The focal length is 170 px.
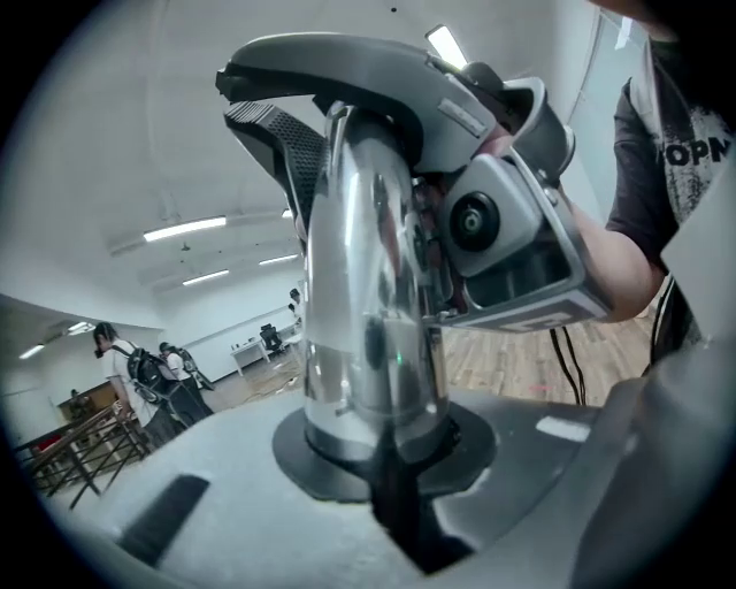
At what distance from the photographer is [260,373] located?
3825 mm

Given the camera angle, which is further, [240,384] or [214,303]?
[214,303]

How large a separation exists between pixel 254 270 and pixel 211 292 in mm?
1642

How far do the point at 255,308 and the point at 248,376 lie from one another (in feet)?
7.500

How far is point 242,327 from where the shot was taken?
4.921 m

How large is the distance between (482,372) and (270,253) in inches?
240.14

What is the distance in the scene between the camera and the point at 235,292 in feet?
16.027

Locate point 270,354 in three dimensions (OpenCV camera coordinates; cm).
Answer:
(-338.3, 209.4, 511.6)

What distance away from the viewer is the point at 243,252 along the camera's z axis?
446.2 cm

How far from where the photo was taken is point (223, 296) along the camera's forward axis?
4.662 meters

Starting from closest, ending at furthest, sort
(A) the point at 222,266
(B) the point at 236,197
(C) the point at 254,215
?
1. (B) the point at 236,197
2. (C) the point at 254,215
3. (A) the point at 222,266

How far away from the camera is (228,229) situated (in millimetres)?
3161

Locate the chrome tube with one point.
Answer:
[369, 298]

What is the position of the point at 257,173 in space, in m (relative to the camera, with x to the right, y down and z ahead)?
(-2.004, -2.069, 2.335)

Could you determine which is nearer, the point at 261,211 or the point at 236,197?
the point at 236,197

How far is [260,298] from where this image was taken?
532.6 centimetres

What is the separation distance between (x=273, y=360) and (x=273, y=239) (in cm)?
369.3

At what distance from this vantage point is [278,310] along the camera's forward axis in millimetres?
5648
